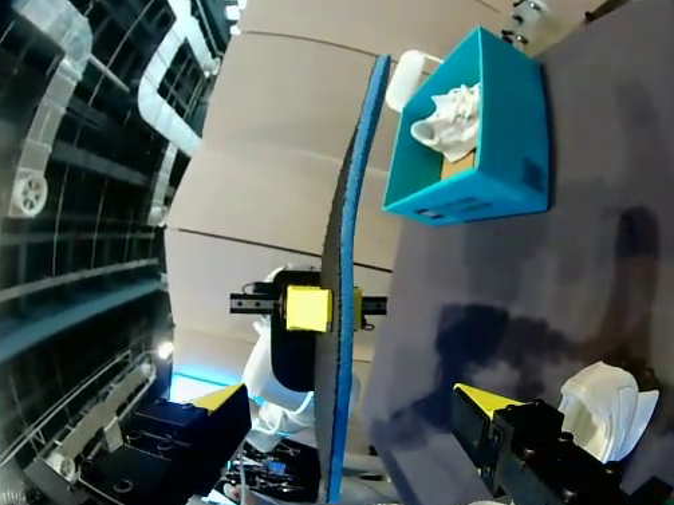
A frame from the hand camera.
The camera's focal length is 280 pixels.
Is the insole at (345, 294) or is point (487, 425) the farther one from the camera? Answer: The insole at (345, 294).
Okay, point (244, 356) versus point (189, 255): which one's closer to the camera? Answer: Point (189, 255).
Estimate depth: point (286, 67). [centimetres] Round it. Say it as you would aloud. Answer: One hundred fifty-four centimetres.
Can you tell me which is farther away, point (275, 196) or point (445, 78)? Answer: Point (275, 196).
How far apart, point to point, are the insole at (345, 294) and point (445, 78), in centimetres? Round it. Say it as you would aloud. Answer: Fifty-eight centimetres.
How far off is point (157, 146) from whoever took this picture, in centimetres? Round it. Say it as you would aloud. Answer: Five hundred nine centimetres.
